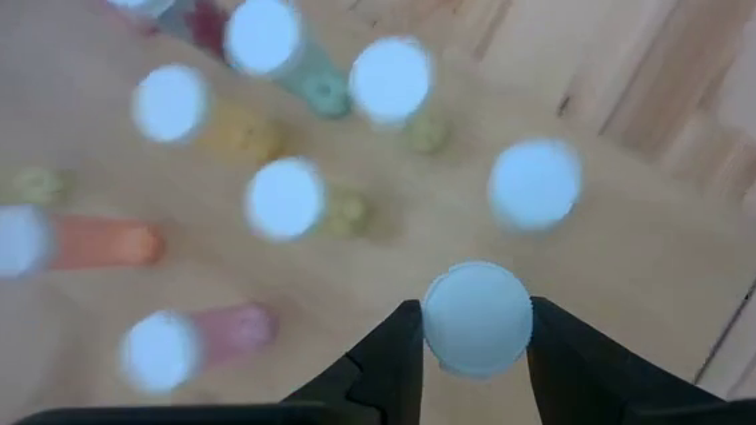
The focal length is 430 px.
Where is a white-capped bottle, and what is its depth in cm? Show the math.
Position in the image: (477, 318)
Endpoints: (476, 261), (476, 377)
Span in the image = 377 − 261 = 116 px
Physical span ≈ 2.7 cm
Depth = focal length × physical span / span in the image = 430 × 2.7 / 116 = 10.0 cm
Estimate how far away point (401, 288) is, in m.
0.196
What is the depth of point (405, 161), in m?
0.197
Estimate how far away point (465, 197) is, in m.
0.192
